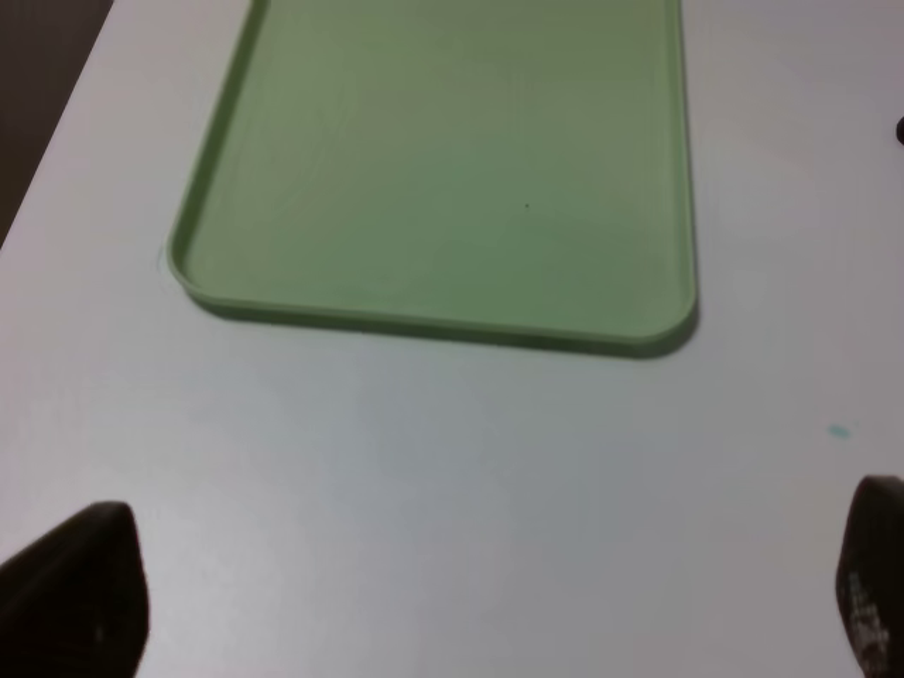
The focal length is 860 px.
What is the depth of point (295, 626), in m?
0.350
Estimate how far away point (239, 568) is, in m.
0.363
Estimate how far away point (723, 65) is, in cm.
53.2
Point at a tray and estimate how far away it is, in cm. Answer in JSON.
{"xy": [425, 322], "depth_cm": 42.2}
